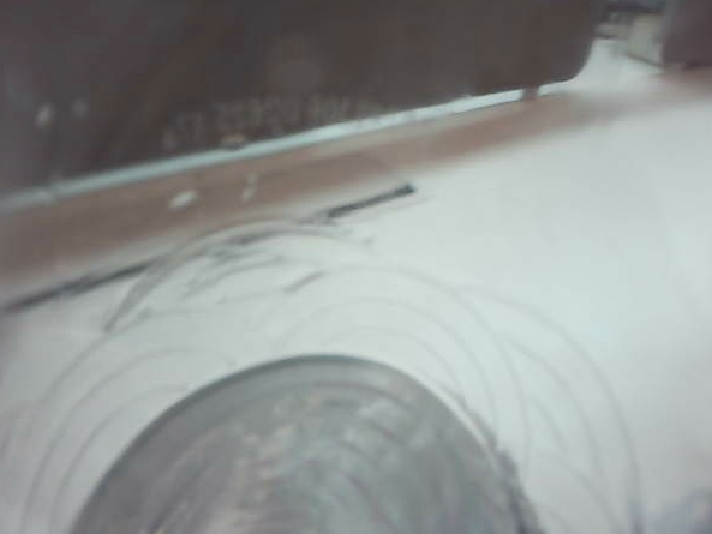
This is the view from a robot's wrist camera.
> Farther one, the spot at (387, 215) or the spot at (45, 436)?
The spot at (387, 215).
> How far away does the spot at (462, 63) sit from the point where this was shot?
24.3in.
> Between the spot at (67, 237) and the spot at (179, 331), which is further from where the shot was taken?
The spot at (67, 237).
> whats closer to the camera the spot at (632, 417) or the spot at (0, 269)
The spot at (632, 417).
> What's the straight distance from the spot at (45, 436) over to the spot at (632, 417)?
12.6in.
